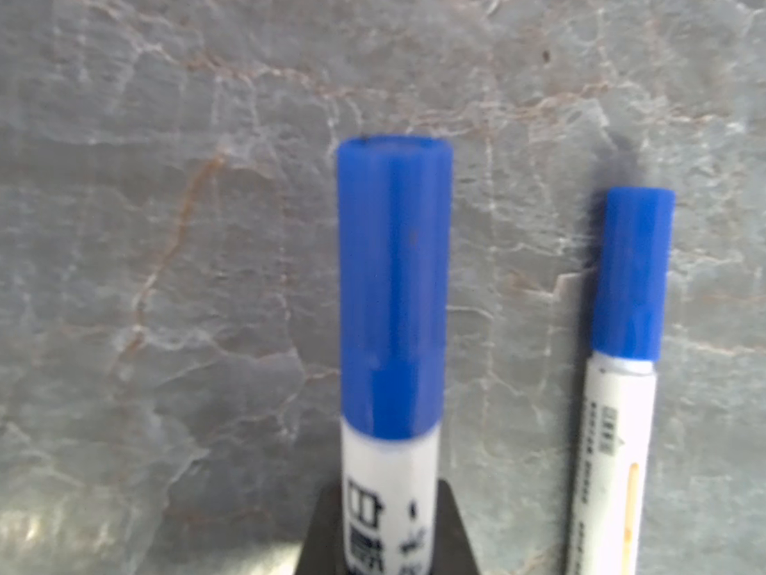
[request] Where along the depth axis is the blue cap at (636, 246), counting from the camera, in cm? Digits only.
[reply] 9.8
